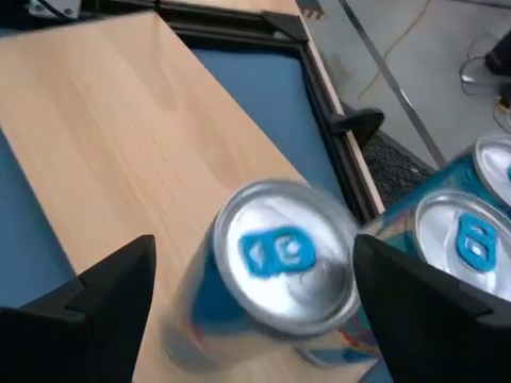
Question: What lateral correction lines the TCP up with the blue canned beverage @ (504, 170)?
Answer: 110mm to the right

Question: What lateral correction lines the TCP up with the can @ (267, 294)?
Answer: 2mm to the right

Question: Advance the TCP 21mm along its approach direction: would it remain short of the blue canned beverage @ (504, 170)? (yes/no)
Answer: Yes

